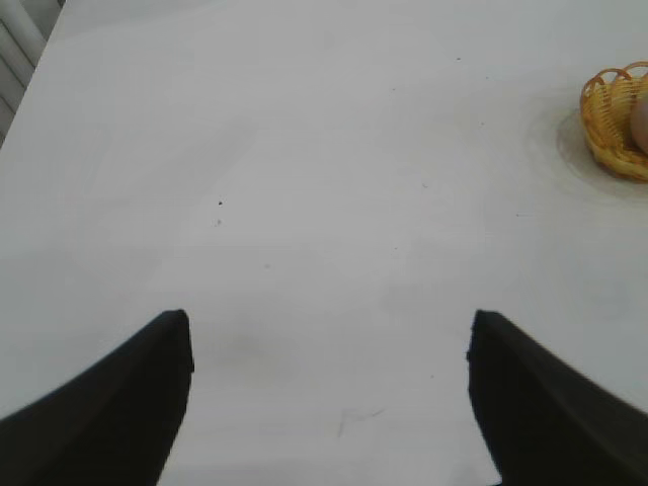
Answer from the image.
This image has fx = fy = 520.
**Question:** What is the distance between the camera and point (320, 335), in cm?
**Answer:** About 35.7cm.

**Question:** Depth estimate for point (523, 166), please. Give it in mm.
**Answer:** About 446mm.

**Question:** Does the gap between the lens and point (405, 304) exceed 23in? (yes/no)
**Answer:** No.

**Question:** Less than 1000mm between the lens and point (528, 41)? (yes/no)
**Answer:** Yes.

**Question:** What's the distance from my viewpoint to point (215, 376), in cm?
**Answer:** About 34.0cm.

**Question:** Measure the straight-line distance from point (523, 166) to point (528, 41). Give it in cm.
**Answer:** About 18.0cm.

